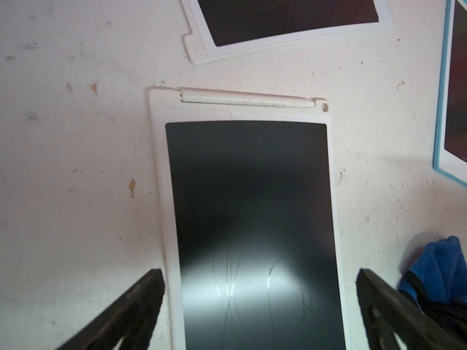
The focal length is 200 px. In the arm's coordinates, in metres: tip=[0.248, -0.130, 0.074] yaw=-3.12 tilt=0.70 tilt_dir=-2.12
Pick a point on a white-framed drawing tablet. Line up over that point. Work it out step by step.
White-framed drawing tablet: at (249, 189)
Where the gripper would land: (222, 247)
Offset right in the picture ≈ 0.021 m
Offset up in the picture ≈ 0.041 m
Picture right, in the arm's axes = (cos(yaw), sin(yaw)) = (cos(-3.12), sin(-3.12)) = (-1.000, -0.022)
Picture up, in the arm's axes = (-sin(yaw), cos(yaw)) = (0.022, -1.000)
Move = offset right * picture right + offset up * picture up = 0.021 * (-1.000, -0.022) + 0.041 * (0.022, -1.000) = (-0.020, -0.041) m
Target = tip + move = (0.248, -0.130) + (-0.020, -0.041) = (0.228, -0.171) m
Length of the move = sqrt((-0.020)^2 + (-0.041)^2) = 0.046 m
Already lined up (within 0.02 m)? 0.046 >= 0.02, so no
